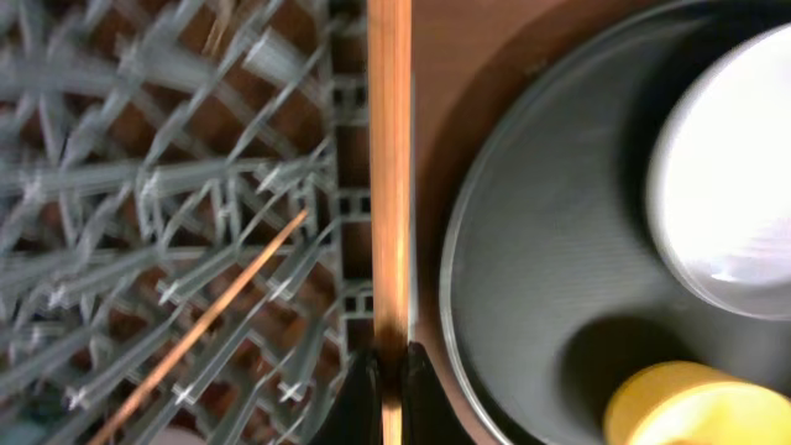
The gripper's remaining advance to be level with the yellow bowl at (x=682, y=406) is 0.112 meters.
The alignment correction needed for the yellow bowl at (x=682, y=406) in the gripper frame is 0.189 meters to the right and 0.150 meters down.
